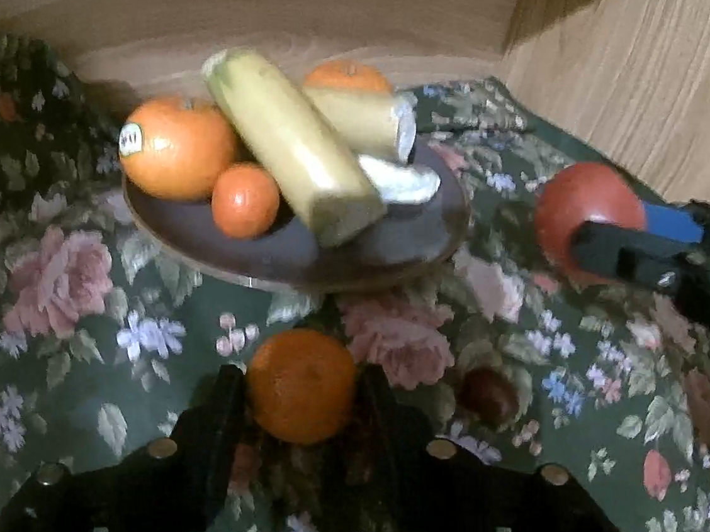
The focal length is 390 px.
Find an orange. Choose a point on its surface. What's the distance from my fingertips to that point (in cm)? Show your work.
Where the fingertips would meet: at (301, 377), depth: about 13.1 cm
Orange: at (301, 375), depth: about 10.8 cm
Ahead = object depth - fingertip depth = 10.8 - 13.1 = -2.3 cm
Right of the fingertips: about 0.0 cm
Down from the fingertips: about -0.7 cm
Total distance = sqrt(ahead^2 + right^2 + down^2) = sqrt((-2.3)^2 + 0.0^2 + (-0.7)^2) = 2.4 cm
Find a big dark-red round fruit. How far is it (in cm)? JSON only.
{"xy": [587, 190], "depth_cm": 11.2}
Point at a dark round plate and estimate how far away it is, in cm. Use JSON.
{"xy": [413, 239], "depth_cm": 19.3}
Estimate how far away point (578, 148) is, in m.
0.315
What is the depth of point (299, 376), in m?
0.108
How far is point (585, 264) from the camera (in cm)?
11.2
